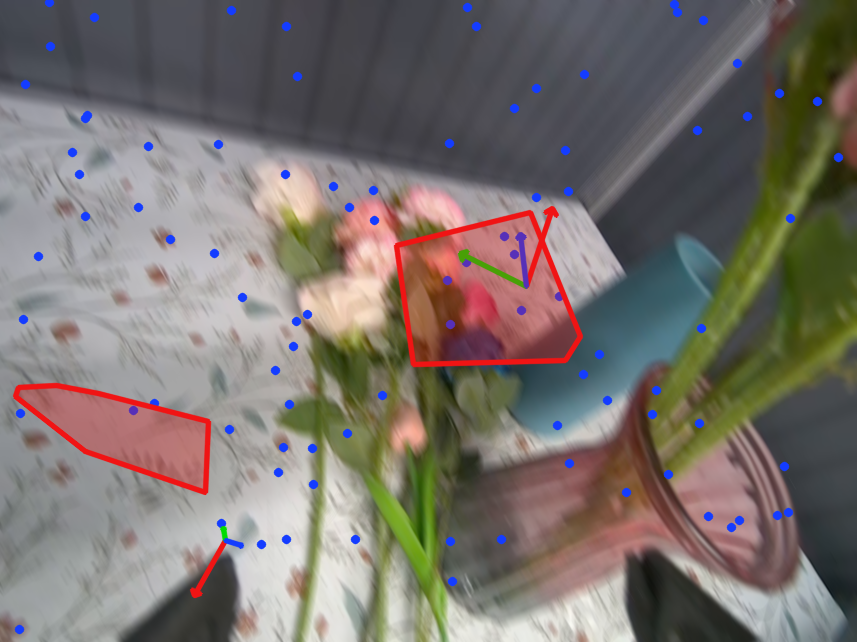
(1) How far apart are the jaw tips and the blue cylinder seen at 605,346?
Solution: It measures 11.2 in.
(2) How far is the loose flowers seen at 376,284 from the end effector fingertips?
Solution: That's about 11.1 in.
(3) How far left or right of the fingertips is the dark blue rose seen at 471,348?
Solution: Estimate: 1.4 in to the right.
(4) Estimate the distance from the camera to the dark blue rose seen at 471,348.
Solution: I'd say 14.5 in.
